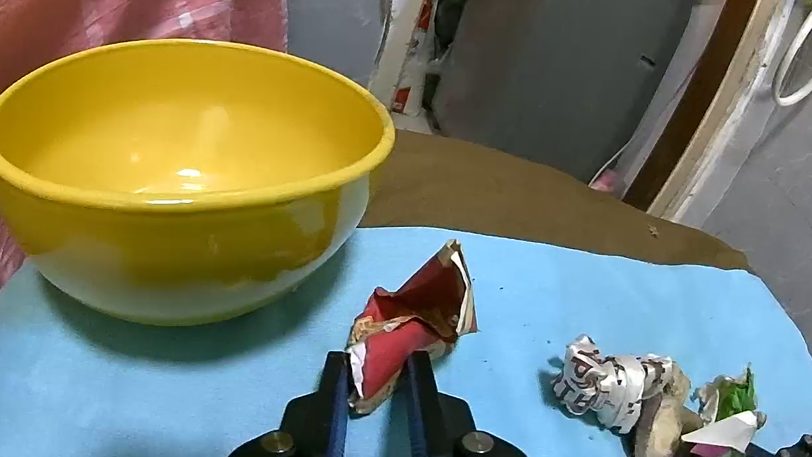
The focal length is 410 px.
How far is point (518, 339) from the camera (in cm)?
15.4
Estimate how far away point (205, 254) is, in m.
0.079
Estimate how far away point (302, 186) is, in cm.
8.2
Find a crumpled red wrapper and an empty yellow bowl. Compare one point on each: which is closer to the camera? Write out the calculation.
Crumpled red wrapper: pixel (424, 311), depth ≈ 12.9 cm
Empty yellow bowl: pixel (172, 257), depth ≈ 7.6 cm
Compare the depths: 7.6 < 12.9
Answer: empty yellow bowl
